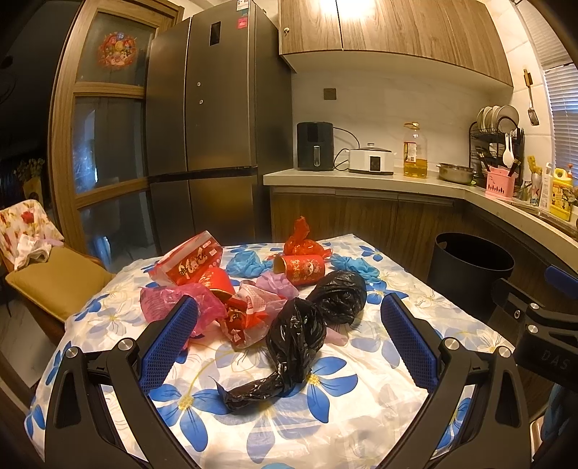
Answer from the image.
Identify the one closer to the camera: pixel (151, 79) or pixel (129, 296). pixel (129, 296)
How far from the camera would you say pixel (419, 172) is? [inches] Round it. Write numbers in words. forty-four inches
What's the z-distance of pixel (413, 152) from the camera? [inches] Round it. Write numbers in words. forty-two inches
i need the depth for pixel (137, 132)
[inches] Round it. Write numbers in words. forty-one inches
